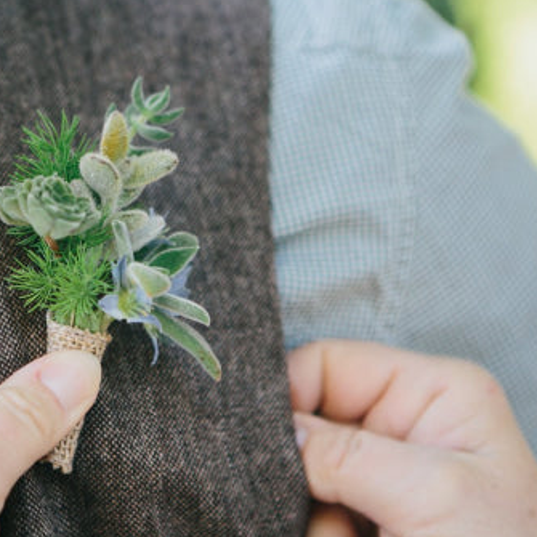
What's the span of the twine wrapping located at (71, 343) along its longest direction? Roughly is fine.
Approximately 0.05 m
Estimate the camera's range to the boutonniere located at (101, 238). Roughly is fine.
Approximately 0.51 m
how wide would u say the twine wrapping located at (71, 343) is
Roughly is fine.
Approximately 0.02 m
